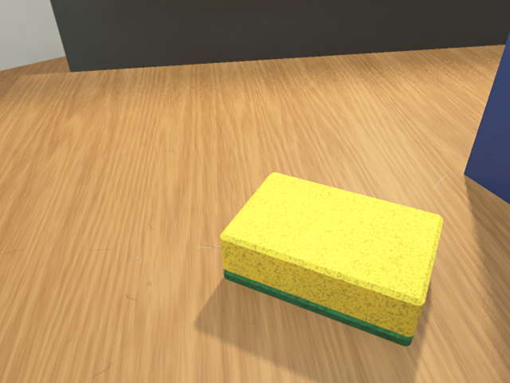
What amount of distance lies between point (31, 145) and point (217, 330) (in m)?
0.231

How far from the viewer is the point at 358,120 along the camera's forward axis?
1.175 ft

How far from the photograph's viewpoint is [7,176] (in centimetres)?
30.1

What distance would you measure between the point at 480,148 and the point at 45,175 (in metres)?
0.292

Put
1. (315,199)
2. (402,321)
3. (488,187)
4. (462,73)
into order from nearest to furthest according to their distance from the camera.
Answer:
(402,321) → (315,199) → (488,187) → (462,73)

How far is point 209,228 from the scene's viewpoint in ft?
0.832

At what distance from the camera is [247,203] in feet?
0.730

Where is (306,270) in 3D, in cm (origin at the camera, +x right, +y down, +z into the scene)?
(2.3, 3.5, 18.9)

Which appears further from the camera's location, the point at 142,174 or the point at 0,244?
the point at 142,174

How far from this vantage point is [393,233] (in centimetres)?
20.2

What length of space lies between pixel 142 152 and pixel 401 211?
0.196m

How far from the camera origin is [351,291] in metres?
0.184

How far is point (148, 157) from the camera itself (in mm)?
318

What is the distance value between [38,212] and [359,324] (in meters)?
0.202

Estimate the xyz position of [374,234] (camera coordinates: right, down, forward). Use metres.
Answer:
(0.056, 0.020, 0.202)

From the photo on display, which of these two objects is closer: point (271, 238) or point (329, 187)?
point (271, 238)

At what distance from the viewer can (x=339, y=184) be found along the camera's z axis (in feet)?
0.938
